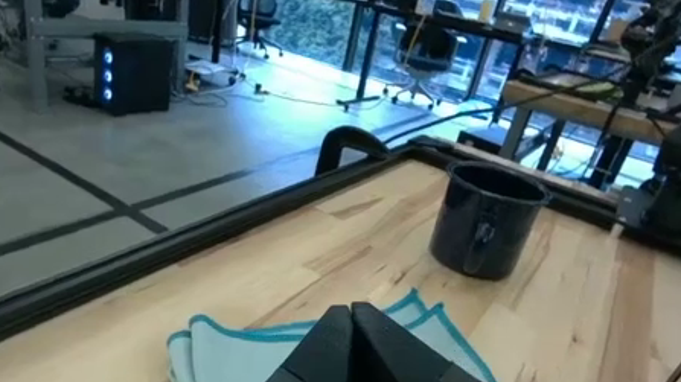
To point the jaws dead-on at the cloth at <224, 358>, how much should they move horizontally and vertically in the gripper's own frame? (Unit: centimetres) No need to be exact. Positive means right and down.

[-6, 12]

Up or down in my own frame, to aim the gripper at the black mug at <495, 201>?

down

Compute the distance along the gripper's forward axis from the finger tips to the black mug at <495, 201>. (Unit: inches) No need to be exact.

14

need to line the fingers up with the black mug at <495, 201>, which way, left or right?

right

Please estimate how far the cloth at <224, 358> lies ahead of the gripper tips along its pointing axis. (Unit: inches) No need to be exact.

7

